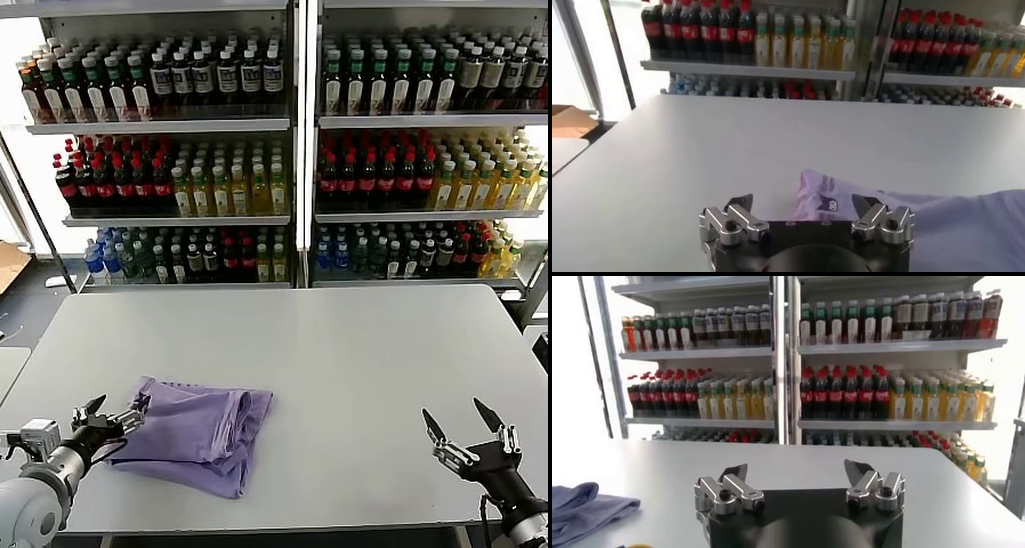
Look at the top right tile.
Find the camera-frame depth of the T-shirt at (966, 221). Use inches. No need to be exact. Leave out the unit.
11
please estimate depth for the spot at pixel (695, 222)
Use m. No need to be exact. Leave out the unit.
0.26
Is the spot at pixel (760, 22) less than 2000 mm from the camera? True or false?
True
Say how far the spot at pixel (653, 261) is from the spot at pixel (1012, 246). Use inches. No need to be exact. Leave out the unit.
14
